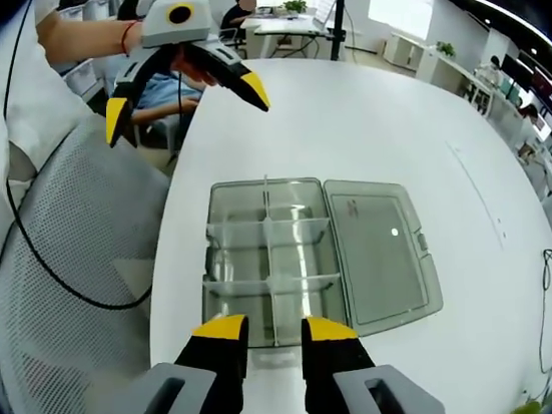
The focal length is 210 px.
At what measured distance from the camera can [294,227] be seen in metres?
0.20

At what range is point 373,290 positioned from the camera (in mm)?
174

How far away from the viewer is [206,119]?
1.214 feet

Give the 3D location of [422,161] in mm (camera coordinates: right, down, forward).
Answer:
(266, -88, 314)

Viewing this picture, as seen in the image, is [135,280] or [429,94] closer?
[135,280]

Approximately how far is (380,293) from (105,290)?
273mm

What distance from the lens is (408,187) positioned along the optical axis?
27.7 cm

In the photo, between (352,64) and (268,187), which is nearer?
(268,187)

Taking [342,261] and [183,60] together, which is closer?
[342,261]

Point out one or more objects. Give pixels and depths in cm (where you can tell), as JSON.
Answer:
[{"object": "grey mesh chair", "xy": [65, 278]}, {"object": "box", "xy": [269, 259], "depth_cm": 20.9}]

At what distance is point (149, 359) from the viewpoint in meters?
0.15

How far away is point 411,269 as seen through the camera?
186 millimetres

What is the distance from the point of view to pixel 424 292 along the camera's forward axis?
0.17 m

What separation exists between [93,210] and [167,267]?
109mm

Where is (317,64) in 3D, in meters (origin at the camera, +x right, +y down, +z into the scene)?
(0.133, -0.469, 0.573)

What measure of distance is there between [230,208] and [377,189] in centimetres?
17.5

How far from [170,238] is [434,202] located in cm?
37.6

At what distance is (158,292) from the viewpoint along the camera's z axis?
19.3 cm
